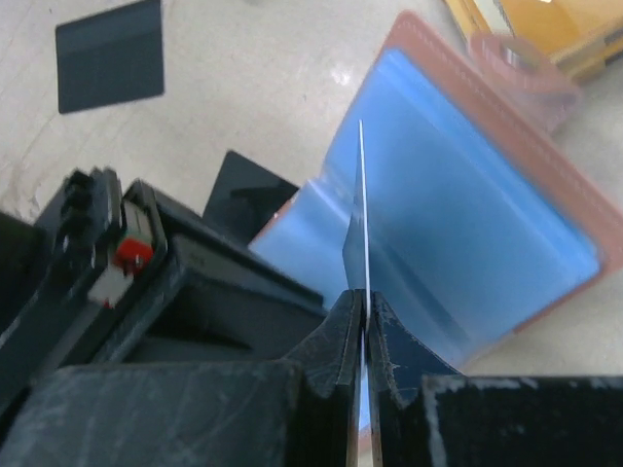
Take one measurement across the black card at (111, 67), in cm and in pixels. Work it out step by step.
True span: about 5.4 cm
Endpoints: (101, 12), (118, 102)
Span in pixels = sqrt((118 - 101)^2 + (102 - 12)^2) = 92 px
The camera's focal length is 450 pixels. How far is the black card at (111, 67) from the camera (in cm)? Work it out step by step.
Depth = focal length * true span / span in pixels = 450 * 5.4 / 92 = 26.4 cm
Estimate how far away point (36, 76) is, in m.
0.276
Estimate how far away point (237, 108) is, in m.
0.219
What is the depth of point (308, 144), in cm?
20.4
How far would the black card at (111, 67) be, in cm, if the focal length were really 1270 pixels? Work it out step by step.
Depth = focal length * true span / span in pixels = 1270 * 5.4 / 92 = 74.5 cm
